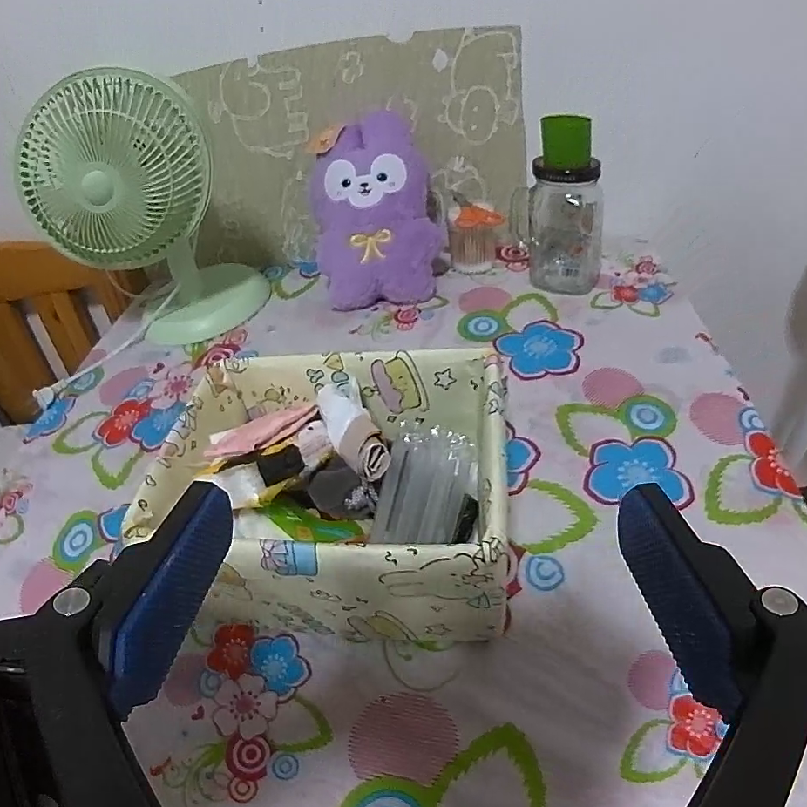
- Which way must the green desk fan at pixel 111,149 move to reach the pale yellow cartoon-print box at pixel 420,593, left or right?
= right
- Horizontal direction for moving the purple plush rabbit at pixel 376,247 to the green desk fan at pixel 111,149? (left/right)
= left
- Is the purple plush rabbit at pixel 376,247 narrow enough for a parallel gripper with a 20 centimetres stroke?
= yes
